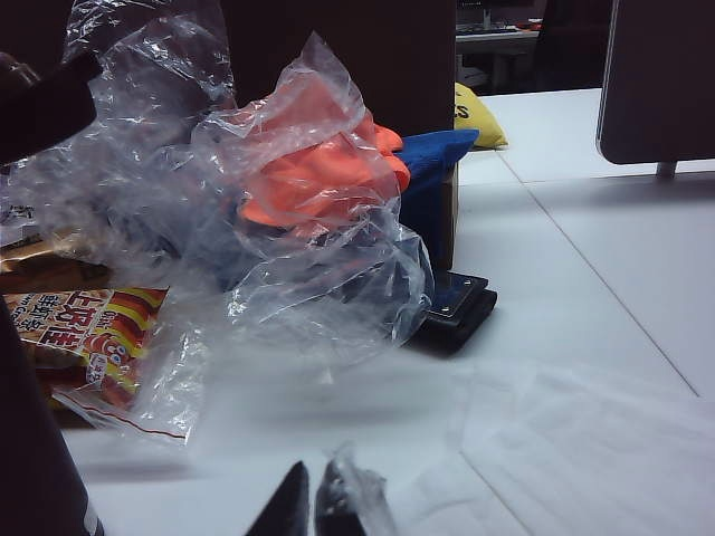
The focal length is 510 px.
In this image, the depth of the surface at (574, 303) is roughly 17.5 inches.
Straight-line distance, the surface at (136, 499) to the surface at (574, 303): 14.3 inches.
The estimated depth of the surface at (621, 345) from the camera is 15.3 inches.
Of the surface at (370, 152) and the surface at (136, 499), the one with the larger depth is the surface at (370, 152).
The depth at the surface at (257, 298) is 13.5 inches.
Looking through the camera, the surface at (259, 386) is about 14.6 inches away.
Relative to the camera, the surface at (329, 149) sits at a depth of 14.6 inches.
